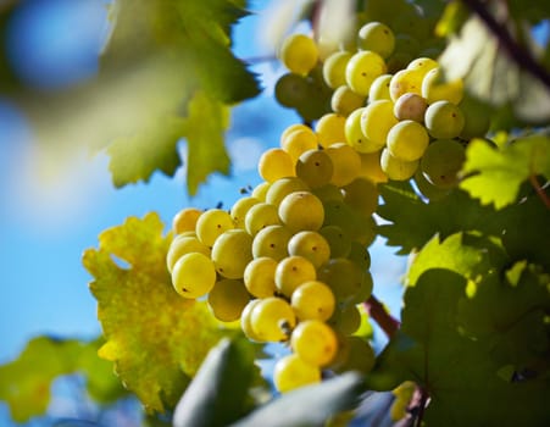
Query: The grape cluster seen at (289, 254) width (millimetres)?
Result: ~79 millimetres
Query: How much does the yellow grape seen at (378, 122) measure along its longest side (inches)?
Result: ~0.7 inches
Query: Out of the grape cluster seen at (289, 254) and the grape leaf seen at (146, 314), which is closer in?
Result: the grape cluster
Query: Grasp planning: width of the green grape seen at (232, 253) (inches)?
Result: ~0.6 inches
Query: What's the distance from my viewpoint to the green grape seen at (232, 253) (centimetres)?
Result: ~34.1 centimetres
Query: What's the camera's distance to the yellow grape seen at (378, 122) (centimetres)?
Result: ~36.6 centimetres
